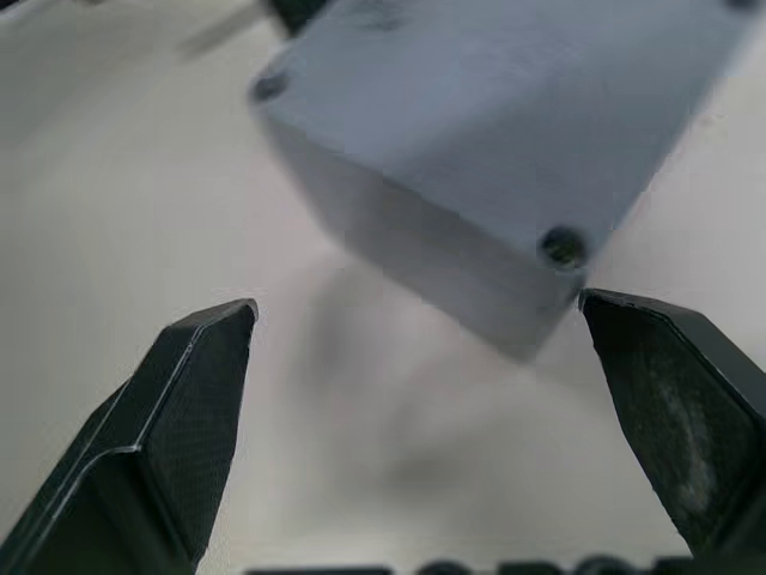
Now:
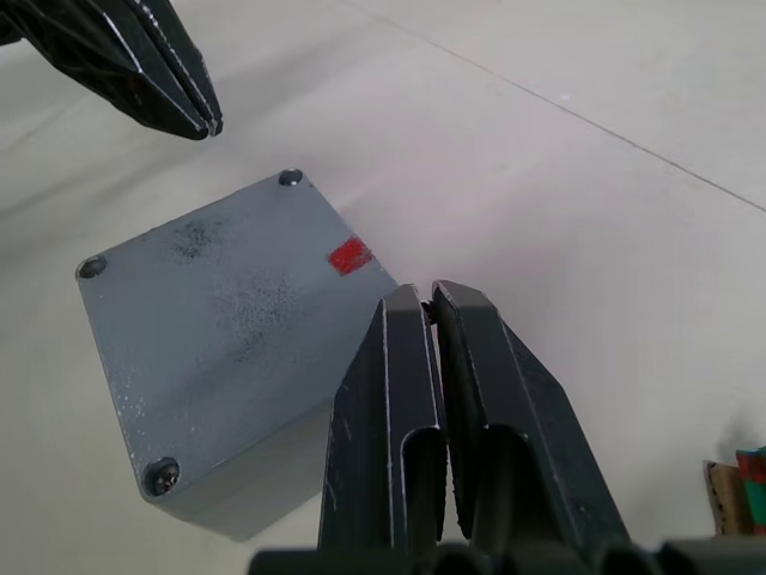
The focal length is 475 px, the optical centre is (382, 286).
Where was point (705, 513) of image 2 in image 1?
out of view
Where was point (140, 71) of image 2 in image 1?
out of view
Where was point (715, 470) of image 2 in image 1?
out of view
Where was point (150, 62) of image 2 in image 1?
out of view
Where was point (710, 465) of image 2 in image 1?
out of view
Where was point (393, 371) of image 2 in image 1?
on the gripper
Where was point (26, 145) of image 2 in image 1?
out of view
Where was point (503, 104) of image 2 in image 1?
out of view
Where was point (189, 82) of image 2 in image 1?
out of view
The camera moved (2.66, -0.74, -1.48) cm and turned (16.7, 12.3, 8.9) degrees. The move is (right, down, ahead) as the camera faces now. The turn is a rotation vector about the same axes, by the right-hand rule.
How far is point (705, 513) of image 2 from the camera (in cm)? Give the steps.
In image 1: out of view, so can't triangulate
Depth by eye ≈ 13.7 cm
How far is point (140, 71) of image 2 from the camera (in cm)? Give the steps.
In image 1: out of view, so can't triangulate
Depth by eye ≈ 11.5 cm
